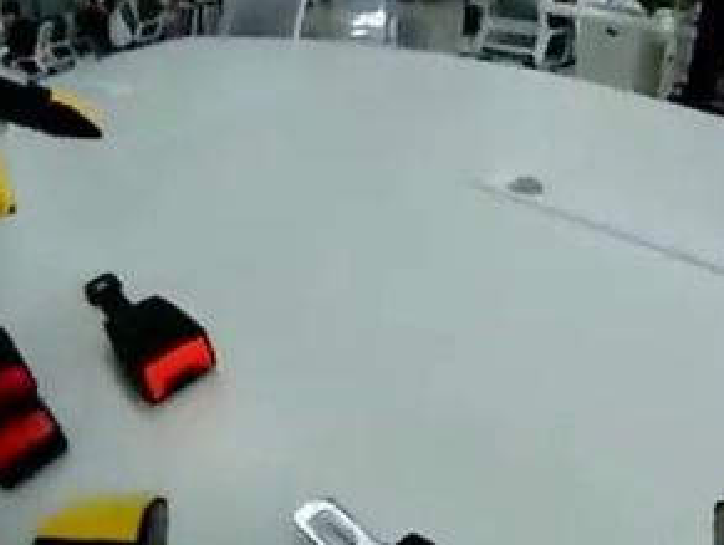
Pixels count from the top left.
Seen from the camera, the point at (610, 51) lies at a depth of 100.9in.
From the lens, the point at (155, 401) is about 11.1in away.
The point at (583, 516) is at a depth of 8.5in.
